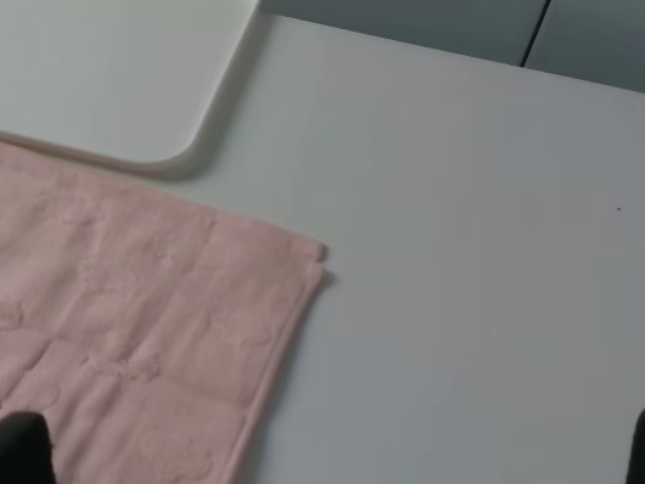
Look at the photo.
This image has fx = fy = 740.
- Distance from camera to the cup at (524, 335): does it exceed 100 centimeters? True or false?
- The camera can't see the cup from here.
- Point to the tray, then give the depth in cm.
- (84, 46), 54 centimeters
